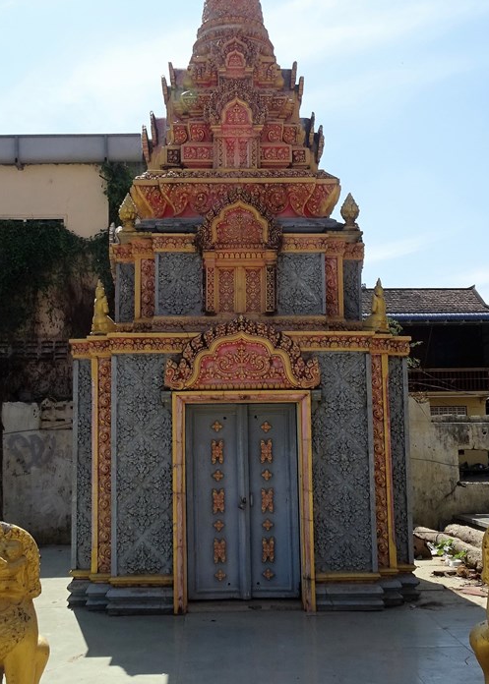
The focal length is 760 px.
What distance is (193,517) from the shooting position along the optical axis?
7.89 m

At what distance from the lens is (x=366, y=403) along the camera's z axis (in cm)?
800

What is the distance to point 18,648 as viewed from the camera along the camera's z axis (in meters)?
4.45

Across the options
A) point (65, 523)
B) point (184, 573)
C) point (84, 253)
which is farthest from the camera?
point (84, 253)

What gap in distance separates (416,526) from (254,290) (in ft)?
22.5

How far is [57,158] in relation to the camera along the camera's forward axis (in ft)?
60.5

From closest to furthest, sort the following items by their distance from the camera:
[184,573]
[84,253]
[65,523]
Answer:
[184,573]
[65,523]
[84,253]

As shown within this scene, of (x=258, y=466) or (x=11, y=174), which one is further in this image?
(x=11, y=174)

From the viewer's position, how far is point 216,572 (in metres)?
7.87

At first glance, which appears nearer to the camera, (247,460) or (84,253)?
(247,460)

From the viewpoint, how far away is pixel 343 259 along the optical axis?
883 cm

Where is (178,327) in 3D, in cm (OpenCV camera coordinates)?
(-71, -16, 816)

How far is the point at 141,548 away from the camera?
778 centimetres

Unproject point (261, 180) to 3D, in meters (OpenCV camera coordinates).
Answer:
(0.19, -1.89, 8.73)

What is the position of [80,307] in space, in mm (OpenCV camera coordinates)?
(-3956, -851, 18406)

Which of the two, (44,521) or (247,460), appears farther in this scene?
(44,521)

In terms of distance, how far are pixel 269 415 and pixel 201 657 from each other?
264cm

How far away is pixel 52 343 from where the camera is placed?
1803cm

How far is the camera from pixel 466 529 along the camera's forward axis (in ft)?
38.3

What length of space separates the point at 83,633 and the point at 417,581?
3.45 m

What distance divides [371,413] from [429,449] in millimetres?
6263

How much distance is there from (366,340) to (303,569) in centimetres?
242

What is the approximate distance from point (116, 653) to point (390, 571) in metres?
2.99
